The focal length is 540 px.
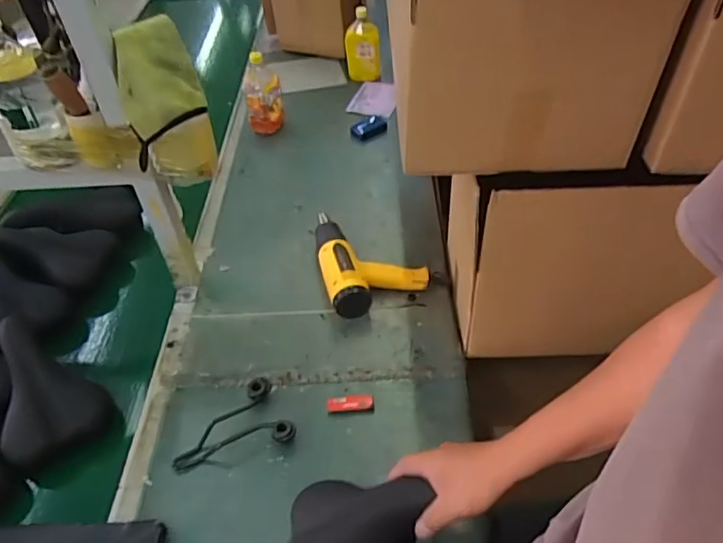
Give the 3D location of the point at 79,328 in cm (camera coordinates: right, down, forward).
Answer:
(-53.3, 10.7, 101.9)

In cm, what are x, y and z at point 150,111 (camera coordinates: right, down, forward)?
(-30.5, -23.1, 77.8)

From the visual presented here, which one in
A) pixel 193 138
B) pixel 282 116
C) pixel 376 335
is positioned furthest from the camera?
pixel 282 116

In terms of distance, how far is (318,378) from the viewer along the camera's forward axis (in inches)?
36.56

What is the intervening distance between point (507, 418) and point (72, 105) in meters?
1.05

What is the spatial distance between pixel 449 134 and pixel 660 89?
25.9 centimetres

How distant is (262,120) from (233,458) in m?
0.96

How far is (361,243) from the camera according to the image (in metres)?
1.14

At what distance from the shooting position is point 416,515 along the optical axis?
619mm

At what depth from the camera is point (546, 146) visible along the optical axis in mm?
695

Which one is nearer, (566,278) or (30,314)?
(566,278)

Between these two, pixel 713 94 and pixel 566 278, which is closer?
pixel 713 94

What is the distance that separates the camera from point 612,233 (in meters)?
0.71

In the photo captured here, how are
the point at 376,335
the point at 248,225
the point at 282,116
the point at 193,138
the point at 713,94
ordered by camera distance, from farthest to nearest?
the point at 282,116
the point at 248,225
the point at 376,335
the point at 193,138
the point at 713,94

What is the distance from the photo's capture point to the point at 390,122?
1442mm

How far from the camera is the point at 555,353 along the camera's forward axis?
3.012 feet

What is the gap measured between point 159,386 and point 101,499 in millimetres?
202

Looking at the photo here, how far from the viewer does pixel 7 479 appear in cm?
82.5

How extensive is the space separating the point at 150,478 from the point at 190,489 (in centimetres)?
6.3

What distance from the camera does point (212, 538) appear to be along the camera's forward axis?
76.6 cm

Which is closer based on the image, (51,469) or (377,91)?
(51,469)

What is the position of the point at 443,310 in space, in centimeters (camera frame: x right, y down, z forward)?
(15.4, 7.3, 101.1)

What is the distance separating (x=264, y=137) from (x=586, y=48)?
100.9 centimetres
